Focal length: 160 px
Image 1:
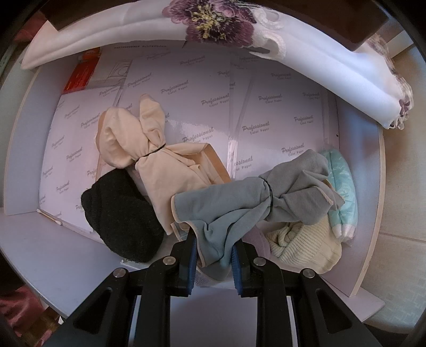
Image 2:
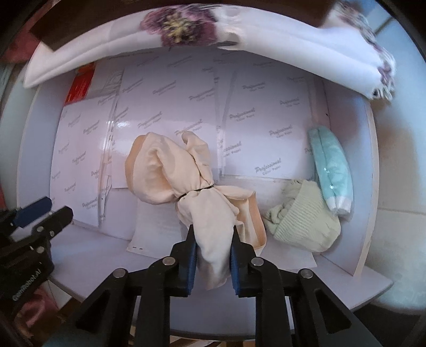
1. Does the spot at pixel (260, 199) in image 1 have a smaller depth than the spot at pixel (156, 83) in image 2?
Yes.
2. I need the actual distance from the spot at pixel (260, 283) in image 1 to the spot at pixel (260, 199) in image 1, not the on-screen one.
6.7 centimetres.
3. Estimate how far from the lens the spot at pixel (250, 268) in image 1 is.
7.2 centimetres.
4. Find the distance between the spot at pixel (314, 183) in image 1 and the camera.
10.9 centimetres.
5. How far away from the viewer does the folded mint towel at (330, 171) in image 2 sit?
15.1 centimetres.
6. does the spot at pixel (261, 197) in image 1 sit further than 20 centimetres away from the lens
No.
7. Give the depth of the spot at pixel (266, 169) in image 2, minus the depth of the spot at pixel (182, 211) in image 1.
7.6 centimetres.
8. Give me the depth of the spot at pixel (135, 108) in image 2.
18.8 centimetres.
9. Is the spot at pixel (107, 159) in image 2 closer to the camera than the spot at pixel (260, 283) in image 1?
No.
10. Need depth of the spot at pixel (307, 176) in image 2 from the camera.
19.1 centimetres.
